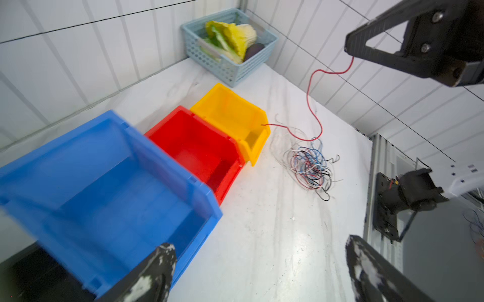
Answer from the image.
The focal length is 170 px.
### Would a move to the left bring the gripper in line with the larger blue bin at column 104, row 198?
yes

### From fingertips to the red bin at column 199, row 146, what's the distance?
about 33.8 cm

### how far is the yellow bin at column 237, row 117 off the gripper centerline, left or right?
3.4 cm left

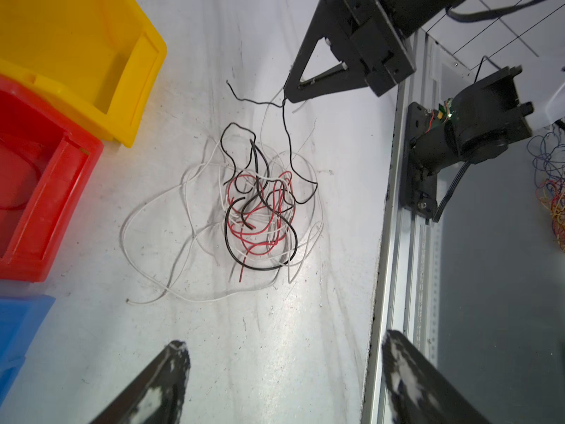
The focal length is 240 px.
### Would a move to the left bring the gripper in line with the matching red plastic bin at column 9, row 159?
yes

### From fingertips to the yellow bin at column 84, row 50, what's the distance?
about 32.0 cm

